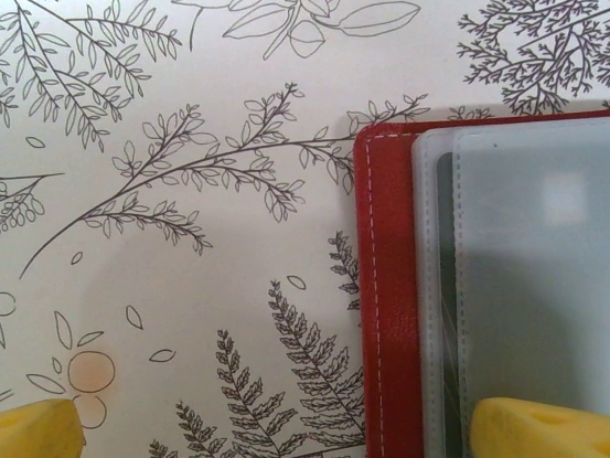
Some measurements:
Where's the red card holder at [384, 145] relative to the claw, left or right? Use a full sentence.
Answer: From the hand's current position, the red card holder at [384, 145] is to the right.
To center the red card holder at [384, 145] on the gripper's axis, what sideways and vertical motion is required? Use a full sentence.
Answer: To center the red card holder at [384, 145] on the tool axis, the gripper moves 0.8 inches right and 2.0 inches up.
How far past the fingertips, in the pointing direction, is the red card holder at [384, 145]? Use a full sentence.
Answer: Only counting the approach direction, the red card holder at [384, 145] is forward of the fingertip plane by 1.3 inches.
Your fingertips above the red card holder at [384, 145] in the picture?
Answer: No.
